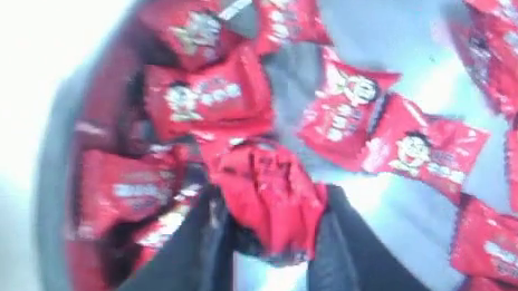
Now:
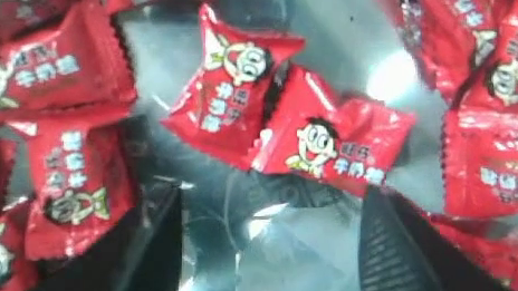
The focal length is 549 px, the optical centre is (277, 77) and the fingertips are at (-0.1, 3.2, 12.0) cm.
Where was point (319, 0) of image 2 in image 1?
[408, 46]
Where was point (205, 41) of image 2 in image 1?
[328, 75]
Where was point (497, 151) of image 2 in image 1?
out of view
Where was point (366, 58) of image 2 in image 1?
[444, 89]
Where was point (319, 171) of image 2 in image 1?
[416, 171]
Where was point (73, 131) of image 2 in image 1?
[237, 137]
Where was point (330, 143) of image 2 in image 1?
[425, 151]
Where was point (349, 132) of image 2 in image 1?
[440, 142]
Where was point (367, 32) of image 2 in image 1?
[444, 70]
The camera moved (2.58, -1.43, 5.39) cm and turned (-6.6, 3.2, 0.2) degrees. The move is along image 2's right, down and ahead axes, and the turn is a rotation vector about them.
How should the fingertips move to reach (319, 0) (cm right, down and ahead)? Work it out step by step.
Same point in image 1: (408, 46)
Lens distortion: small
Without the rotation = (408, 46) rotated by (6.6, -3.2, -0.2) degrees = (377, -18)
Shift in x = 377 - 319 = 58 px
Pixels from centre = 377 - 277 = 100 px
Depth = (focal length * move right - pixels from centre * move ahead) / shift = (549 * 2.58 - 100 * 5.39) / 58 = (1416.42 - 539) / 58 = 877.42 / 58 = 15.1 cm
Right of the camera = (x - centre x) * depth / focal length = (319 - 277) * 15.1 / 549 = 1.2 cm
Down from the camera = (y - centre y) * depth / focal length = (0 - 77) * 15.1 / 549 = -2.1 cm
Offset = (right, down, depth) - fingertips = (1.2, -2.1, 15.1) - (-0.1, 3.2, 12.0) = (1.3, -5.3, 3.1) cm
Is that point where the fingertips would close? no
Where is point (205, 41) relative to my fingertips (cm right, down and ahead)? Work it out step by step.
Same point in image 1: (328, 75)
Lens distortion: small
Without the rotation = (328, 75) rotated by (6.6, -3.2, -0.2) degrees = (297, 11)
Shift in x = 297 - 205 = 92 px
Pixels from centre = 297 - 277 = 20 px
Depth = (focal length * move right - pixels from centre * move ahead) / shift = (549 * 2.58 - 20 * 5.39) / 92 = (1416.42 - 107.8) / 92 = 1308.62 / 92 = 14.2 cm
Right of the camera = (x - centre x) * depth / focal length = (205 - 277) * 14.2 / 549 = -1.9 cm
Down from the camera = (y - centre y) * depth / focal length = (41 - 77) * 14.2 / 549 = -0.9 cm
Offset = (right, down, depth) - fingertips = (-1.9, -0.9, 14.2) - (-0.1, 3.2, 12.0) = (-1.8, -4.1, 2.2) cm
Is that point where the fingertips would close? no
